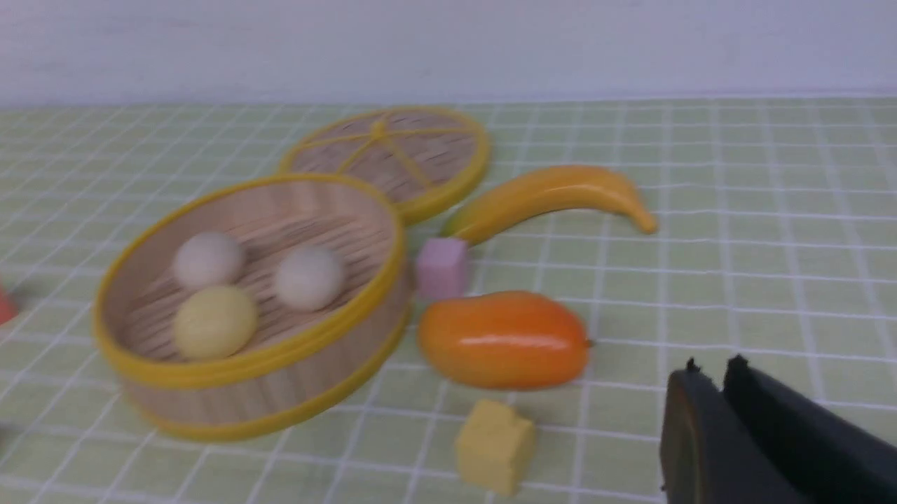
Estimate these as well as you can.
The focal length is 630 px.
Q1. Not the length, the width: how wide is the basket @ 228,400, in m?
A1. 0.206 m

